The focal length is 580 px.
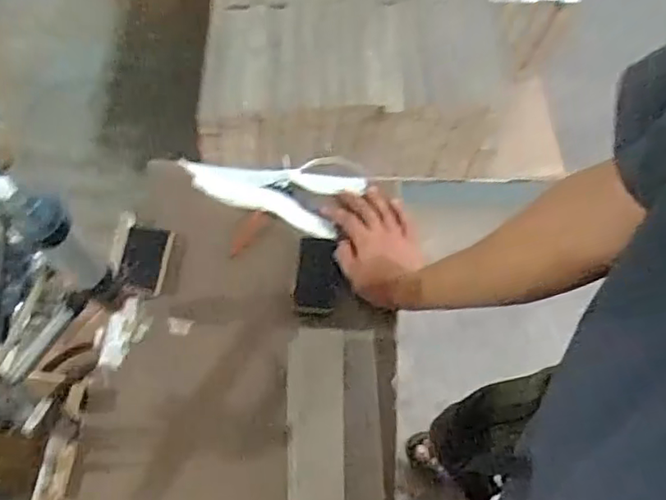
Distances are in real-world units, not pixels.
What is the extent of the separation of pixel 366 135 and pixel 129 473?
3.718 feet

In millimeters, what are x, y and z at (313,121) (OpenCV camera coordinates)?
(-52, -328, 1471)

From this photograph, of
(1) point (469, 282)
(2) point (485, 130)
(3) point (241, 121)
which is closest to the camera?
(1) point (469, 282)

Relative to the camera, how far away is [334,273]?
788 mm

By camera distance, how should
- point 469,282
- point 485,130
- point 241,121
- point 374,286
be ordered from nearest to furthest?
point 469,282, point 374,286, point 241,121, point 485,130

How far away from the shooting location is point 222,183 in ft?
2.756

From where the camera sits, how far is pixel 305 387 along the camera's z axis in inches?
26.44

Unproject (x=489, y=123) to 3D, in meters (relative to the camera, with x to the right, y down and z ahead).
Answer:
(0.446, -0.366, 1.717)

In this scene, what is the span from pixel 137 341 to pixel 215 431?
15.4cm

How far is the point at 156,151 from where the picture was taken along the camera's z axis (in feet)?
6.637

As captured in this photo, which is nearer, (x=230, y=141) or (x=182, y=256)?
(x=182, y=256)

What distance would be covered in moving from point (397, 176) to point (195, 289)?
1062mm

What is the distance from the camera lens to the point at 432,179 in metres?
1.814

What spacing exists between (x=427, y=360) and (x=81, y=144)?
1350 mm

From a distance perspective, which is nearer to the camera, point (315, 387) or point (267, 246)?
point (315, 387)

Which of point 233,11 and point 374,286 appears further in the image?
point 233,11

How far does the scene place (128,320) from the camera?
0.730 metres

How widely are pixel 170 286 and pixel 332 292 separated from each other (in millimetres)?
218

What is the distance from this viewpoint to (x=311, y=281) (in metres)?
0.785

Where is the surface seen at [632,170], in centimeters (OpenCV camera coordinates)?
(21.6, -5.8, 44.4)

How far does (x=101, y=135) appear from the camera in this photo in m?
1.921

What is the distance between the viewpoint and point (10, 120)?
1737mm

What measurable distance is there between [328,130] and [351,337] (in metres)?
0.907
